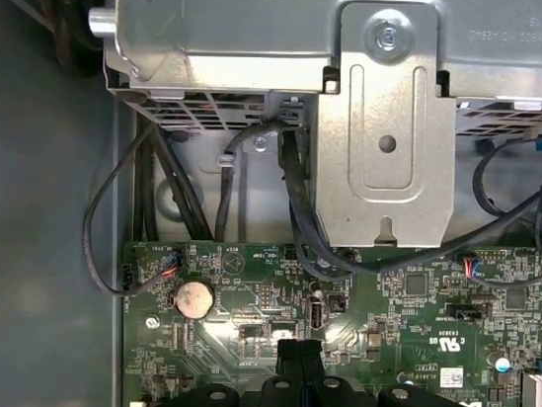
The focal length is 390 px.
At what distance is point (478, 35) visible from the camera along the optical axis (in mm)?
134

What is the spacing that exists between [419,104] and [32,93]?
13.2 cm

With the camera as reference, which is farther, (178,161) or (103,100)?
(178,161)

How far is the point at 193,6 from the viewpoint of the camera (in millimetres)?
131

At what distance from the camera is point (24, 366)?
0.428 feet

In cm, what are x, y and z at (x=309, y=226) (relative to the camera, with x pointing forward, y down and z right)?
(14.7, 0.9, 1.4)

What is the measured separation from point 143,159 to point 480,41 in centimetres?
17.6

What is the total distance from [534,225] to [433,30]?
0.139m

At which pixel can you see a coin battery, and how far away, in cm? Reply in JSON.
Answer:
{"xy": [195, 299], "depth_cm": 21.0}

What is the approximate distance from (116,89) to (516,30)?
141 millimetres

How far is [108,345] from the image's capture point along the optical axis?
0.666ft

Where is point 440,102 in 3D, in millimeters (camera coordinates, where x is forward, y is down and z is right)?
(134, -35, 59)

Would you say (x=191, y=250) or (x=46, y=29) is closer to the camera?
(x=46, y=29)

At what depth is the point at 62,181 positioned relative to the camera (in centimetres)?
15.4

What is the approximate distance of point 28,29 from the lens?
129 millimetres

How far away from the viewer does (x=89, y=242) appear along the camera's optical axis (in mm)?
173

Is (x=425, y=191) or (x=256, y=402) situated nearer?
(x=256, y=402)

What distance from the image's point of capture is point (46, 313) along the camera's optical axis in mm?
145
